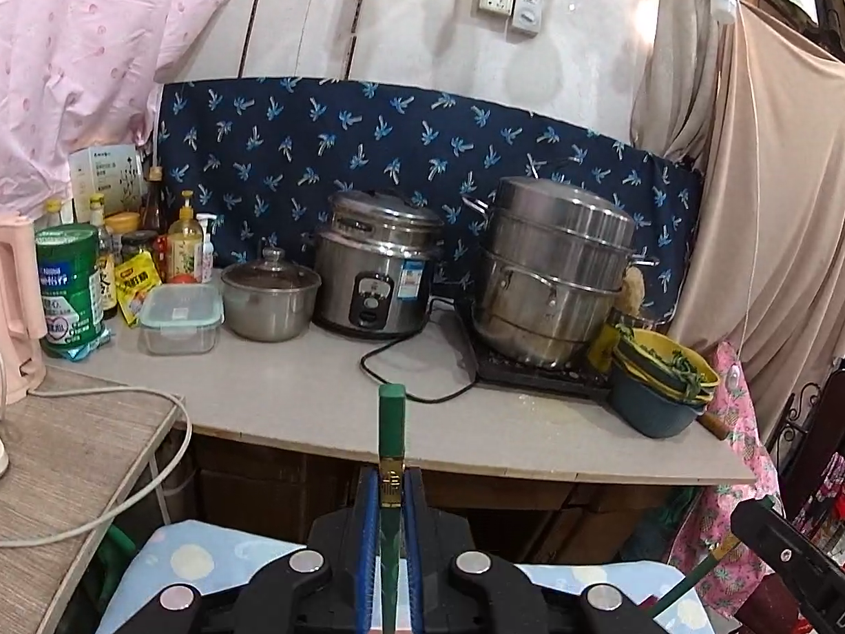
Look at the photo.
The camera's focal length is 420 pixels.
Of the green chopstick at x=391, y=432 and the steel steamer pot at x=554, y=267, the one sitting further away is the steel steamer pot.
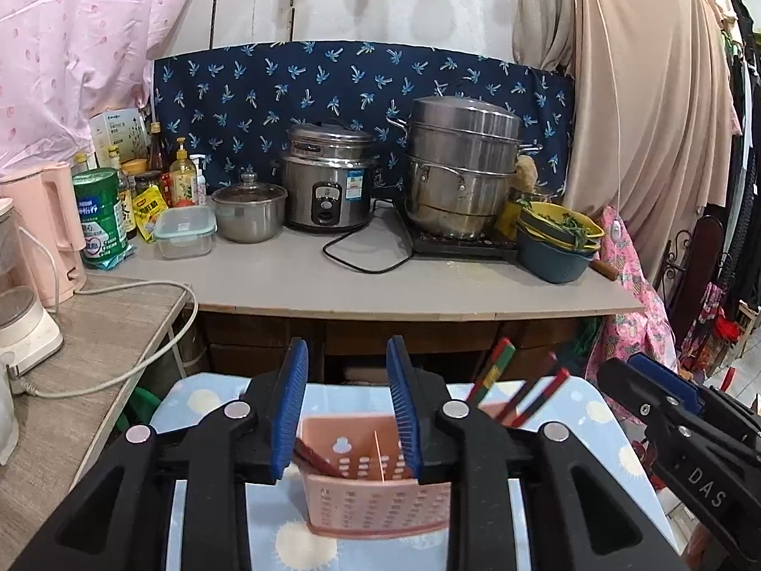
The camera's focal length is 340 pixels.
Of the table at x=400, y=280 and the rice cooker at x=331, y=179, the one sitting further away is the rice cooker.
